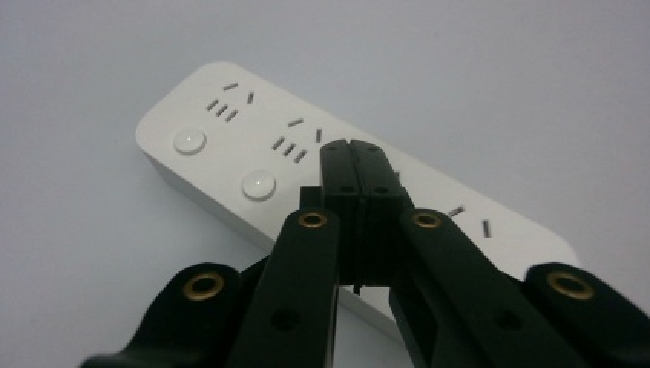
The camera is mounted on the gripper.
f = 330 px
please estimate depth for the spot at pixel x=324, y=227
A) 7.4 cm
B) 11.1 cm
A
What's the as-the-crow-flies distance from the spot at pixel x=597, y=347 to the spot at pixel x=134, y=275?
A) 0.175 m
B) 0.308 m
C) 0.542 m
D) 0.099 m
A
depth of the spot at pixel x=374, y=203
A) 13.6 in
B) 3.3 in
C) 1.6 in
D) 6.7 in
B
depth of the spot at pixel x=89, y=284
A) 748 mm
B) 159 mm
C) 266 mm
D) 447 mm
B
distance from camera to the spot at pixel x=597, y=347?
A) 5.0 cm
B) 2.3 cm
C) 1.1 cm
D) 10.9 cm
A
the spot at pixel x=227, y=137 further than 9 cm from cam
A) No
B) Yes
B
